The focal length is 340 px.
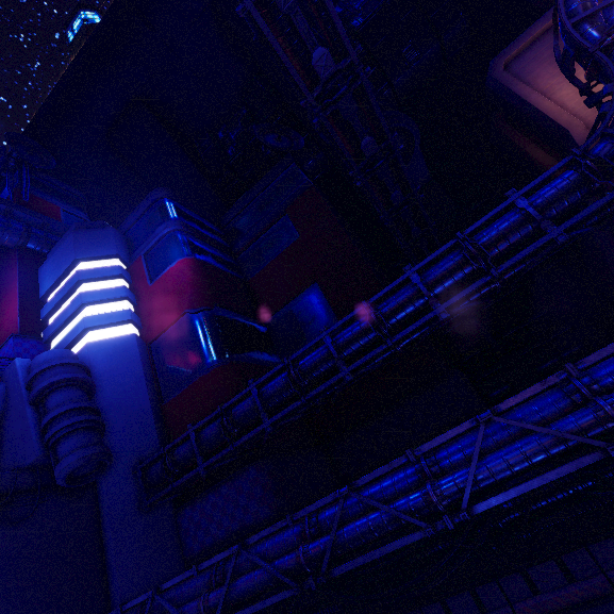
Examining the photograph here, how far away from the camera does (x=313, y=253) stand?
30877 mm

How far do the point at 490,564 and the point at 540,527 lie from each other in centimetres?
496

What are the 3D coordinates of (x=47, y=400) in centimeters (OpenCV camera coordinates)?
(-1513, 549, 1975)

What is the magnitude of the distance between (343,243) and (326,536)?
2271 centimetres

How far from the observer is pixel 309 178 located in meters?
38.1

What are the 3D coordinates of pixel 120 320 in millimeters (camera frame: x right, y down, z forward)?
(-15002, 1160, 27443)

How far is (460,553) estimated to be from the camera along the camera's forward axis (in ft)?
34.0

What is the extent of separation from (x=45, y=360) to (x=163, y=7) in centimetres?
5069

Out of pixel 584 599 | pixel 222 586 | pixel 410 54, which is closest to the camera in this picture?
pixel 584 599

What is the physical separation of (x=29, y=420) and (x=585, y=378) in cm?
2579

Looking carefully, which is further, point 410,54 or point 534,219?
point 410,54

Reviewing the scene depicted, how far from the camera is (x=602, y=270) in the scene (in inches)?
689

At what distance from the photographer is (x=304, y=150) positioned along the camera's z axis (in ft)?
176

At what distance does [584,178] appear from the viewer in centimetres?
1311

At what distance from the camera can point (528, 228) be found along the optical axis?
45.5 ft

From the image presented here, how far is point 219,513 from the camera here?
18929mm

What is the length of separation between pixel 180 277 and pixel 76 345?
1005cm

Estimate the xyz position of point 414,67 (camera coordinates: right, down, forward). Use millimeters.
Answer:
(15244, -33860, 49012)

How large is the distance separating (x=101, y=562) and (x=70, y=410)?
8673 millimetres

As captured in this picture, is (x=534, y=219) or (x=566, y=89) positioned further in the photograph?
(x=566, y=89)

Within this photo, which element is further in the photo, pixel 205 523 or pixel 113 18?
pixel 113 18

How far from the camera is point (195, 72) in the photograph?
53.4 meters

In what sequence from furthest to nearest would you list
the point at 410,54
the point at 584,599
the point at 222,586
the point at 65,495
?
the point at 410,54, the point at 65,495, the point at 222,586, the point at 584,599
